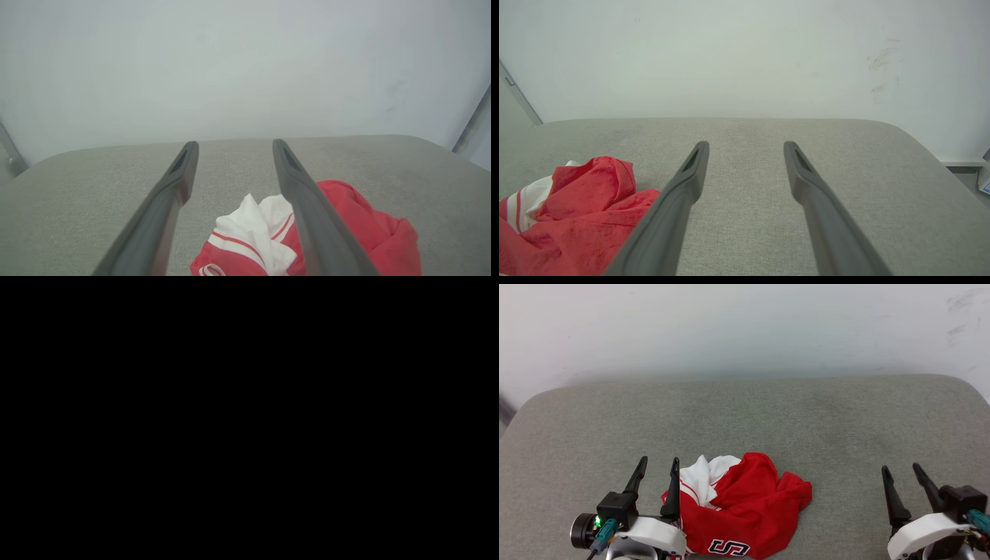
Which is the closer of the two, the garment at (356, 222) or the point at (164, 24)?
garment at (356, 222)
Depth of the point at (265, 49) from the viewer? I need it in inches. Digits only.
22.9
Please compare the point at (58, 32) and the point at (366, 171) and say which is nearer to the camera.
point at (366, 171)
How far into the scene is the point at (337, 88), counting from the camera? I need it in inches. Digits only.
26.6
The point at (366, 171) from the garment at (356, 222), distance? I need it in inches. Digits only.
8.7
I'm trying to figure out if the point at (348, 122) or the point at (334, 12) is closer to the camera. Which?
point at (334, 12)
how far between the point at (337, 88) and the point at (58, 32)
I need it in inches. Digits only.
34.2
